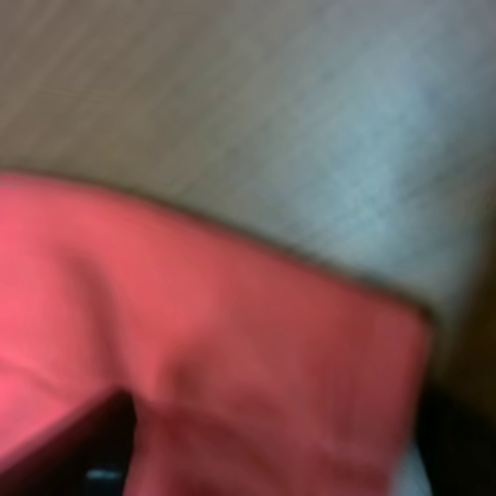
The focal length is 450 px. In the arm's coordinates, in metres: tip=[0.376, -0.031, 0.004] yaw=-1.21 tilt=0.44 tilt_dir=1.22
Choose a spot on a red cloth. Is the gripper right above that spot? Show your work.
Red cloth: at (40, 294)
Spot straight below the gripper: (292, 388)
Error right in the picture ≈ -0.075 m
Error up in the picture ≈ 0.016 m
Picture right, in the arm's axes = (cos(yaw), sin(yaw)) = (cos(-1.21), sin(-1.21)) = (0.353, -0.936)
Picture up, in the arm's axes = (-sin(yaw), cos(yaw)) = (0.936, 0.353)
Move = error right · picture right + error up · picture up = -0.075 · (0.353, -0.936) + 0.016 · (0.936, 0.353) = (-0.011, 0.076) m
Goal = tip + move = (0.376, -0.031) + (-0.011, 0.076) = (0.365, 0.045) m
Length of the move = √((-0.011)² + 0.076²) = 0.077 m
Lined up (within 0.02 m)? 0.077 ≥ 0.02, so no
